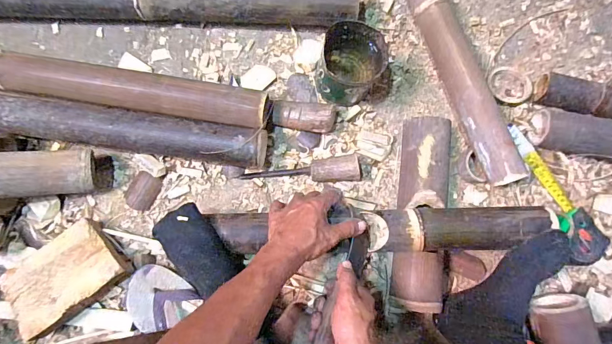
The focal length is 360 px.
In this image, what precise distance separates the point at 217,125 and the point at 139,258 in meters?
0.256

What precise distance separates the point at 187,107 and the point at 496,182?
1.622 feet

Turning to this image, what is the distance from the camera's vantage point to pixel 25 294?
55.4 centimetres

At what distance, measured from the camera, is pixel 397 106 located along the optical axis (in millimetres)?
646

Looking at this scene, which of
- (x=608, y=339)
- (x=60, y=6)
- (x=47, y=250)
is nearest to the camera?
(x=608, y=339)

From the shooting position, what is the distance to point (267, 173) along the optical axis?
0.630m

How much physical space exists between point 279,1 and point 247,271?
43.6cm

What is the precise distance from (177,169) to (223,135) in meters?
0.116

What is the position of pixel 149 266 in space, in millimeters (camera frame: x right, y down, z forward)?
(-256, 155, 598)

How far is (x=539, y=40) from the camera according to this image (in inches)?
25.94

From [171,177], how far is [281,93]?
24.0 centimetres

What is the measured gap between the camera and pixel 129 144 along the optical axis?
0.582 m

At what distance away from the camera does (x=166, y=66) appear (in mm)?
662

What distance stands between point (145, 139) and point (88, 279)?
0.755 ft

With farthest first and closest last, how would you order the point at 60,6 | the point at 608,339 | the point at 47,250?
the point at 60,6, the point at 47,250, the point at 608,339

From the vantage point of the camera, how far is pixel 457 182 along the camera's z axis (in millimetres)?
621

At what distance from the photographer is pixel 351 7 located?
0.598 metres

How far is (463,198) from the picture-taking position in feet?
2.031

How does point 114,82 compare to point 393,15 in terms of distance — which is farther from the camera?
point 393,15

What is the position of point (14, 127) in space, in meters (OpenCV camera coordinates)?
(-0.469, -0.071, 0.587)

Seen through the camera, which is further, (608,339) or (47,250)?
(47,250)

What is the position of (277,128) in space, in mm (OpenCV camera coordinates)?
(-50, -76, 641)

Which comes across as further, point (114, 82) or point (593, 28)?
point (593, 28)
